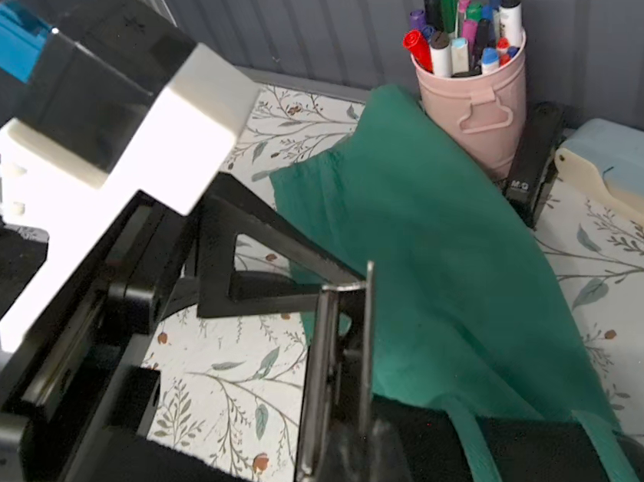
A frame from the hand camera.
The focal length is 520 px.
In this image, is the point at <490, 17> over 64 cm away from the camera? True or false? false
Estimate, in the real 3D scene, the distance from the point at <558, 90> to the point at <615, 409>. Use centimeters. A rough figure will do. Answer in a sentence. Between the point at <558, 90> and the point at <615, 409>, the distance is 27 cm.
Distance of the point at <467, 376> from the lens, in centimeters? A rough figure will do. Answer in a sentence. Relative to the camera, the point at <467, 376> sits at a depth of 33 cm.
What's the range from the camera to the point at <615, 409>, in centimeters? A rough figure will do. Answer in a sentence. The point at <615, 409> lies at roughly 33 cm from the camera.
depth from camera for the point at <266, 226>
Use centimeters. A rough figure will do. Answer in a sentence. The camera is separated from the point at <266, 226> by 21 cm.
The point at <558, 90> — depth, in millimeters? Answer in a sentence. Relative to the camera, the point at <558, 90> sits at a depth of 464 mm.
